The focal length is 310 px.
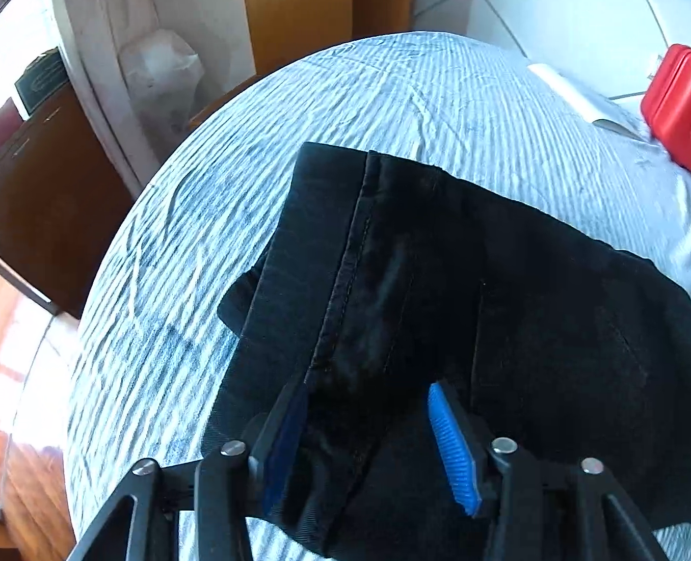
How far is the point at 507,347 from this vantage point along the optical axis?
13.4 cm

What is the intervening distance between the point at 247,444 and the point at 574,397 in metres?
0.147

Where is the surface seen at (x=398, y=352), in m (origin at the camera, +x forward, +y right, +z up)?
(0.128, 0.022, -0.030)

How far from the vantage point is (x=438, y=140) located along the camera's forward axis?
9.87 inches

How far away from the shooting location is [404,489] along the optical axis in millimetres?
101

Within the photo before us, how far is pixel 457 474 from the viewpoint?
7.2 centimetres

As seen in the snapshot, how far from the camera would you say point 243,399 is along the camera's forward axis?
0.122 m

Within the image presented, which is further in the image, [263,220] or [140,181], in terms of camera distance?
[140,181]

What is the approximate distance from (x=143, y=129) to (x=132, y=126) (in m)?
0.062

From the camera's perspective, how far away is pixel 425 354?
0.429 ft

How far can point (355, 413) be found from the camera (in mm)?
120

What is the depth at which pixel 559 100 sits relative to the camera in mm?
332

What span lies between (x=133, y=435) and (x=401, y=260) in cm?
17.7

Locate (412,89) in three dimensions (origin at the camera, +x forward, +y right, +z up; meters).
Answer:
(0.305, 0.072, 0.221)

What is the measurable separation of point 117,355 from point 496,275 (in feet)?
0.755

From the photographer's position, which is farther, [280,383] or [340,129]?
[340,129]

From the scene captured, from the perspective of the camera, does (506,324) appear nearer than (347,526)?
No

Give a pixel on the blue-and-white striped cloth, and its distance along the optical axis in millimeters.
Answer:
[395,114], 272 millimeters
